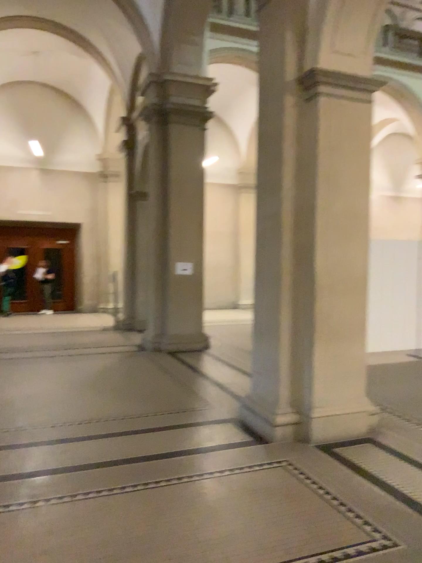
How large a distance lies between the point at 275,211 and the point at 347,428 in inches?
80.0

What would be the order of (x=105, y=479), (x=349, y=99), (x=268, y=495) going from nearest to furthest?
1. (x=268, y=495)
2. (x=105, y=479)
3. (x=349, y=99)

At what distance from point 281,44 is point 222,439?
346 cm

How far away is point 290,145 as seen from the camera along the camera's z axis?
411 cm

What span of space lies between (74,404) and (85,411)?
0.85ft

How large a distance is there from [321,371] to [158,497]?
1.79 meters

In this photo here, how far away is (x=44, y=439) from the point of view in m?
4.02

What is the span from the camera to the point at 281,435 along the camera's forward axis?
4.06 meters

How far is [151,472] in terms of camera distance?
3408 mm

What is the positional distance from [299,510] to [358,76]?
348cm

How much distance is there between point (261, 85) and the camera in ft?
13.9

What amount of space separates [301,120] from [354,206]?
880 mm

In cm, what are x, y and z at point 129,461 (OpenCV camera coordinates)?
(-63, 139, 360)

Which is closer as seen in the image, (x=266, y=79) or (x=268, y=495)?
(x=268, y=495)

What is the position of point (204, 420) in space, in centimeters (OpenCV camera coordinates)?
(-7, 135, 454)

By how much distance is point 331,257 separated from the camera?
4.12 metres

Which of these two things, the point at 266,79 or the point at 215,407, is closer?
the point at 266,79

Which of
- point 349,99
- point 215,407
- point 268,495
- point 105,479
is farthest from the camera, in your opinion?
point 215,407

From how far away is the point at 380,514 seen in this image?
287cm

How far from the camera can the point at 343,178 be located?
13.6 ft

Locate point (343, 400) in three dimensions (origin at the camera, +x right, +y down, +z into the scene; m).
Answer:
(1.18, 1.08, 4.22)

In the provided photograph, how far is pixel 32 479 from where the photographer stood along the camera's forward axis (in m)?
3.30

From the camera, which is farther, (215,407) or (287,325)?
(215,407)
